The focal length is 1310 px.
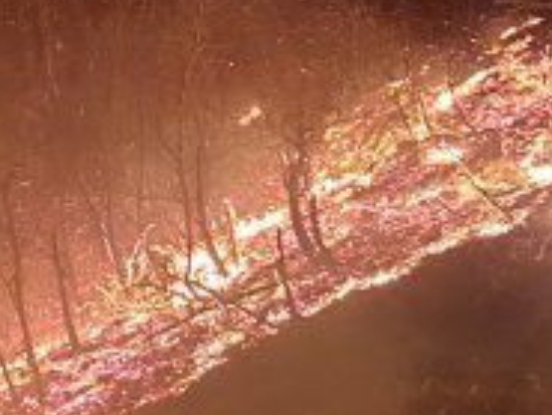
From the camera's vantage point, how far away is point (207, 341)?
12148 mm

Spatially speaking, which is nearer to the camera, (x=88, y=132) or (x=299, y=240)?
(x=299, y=240)

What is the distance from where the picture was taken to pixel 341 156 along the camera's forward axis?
15312mm

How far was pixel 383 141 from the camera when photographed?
15074 mm

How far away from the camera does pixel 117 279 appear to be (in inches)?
696

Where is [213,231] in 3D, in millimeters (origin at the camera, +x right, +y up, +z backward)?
(-850, -322, -17871)

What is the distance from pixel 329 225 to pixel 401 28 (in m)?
2.89

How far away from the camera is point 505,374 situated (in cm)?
780

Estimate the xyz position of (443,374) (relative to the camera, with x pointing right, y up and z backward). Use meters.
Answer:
(0.97, -0.99, -8.10)

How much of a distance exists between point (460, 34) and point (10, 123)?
5896 mm

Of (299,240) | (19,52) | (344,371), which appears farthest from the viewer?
(19,52)

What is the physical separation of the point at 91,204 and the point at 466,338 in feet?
33.2

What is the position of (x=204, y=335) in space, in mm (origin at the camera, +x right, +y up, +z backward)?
(-675, -1206, -12426)

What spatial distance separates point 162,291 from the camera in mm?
15475

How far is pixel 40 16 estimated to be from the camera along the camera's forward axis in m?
16.5

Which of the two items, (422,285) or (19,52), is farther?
(19,52)

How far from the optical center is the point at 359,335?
31.3 ft

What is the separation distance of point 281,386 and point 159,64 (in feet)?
30.1

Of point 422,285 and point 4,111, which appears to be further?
point 4,111

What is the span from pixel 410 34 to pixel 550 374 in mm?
8729

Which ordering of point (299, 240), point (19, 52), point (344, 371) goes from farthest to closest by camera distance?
point (19, 52)
point (299, 240)
point (344, 371)

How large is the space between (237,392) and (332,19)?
23.8 ft

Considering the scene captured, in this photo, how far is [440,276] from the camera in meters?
10.1
